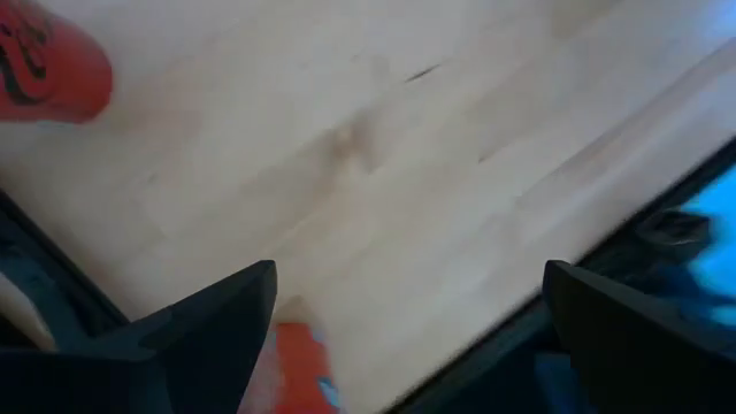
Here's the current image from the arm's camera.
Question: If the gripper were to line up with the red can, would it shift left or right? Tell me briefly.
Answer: Easy: left.

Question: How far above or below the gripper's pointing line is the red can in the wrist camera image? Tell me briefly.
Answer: Nudge it 0.062 m up.

